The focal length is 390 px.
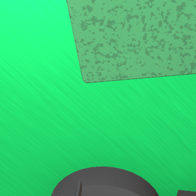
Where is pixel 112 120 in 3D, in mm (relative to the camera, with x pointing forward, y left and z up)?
(322, -12, -19)

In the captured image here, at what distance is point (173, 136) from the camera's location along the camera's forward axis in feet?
1.062

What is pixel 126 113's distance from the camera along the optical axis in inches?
12.50

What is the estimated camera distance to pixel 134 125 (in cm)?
32.3

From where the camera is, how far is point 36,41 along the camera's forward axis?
294 mm

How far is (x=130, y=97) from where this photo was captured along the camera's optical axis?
30.9 cm

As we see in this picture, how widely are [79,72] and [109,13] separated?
0.067 meters

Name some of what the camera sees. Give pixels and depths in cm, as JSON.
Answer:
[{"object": "sponge", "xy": [152, 23], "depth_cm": 25.1}]

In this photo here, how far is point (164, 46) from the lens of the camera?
0.258 metres

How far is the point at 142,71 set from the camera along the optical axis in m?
0.269

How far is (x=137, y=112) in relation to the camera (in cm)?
31.6

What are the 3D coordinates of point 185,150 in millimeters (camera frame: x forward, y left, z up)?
(330, -76, -46)
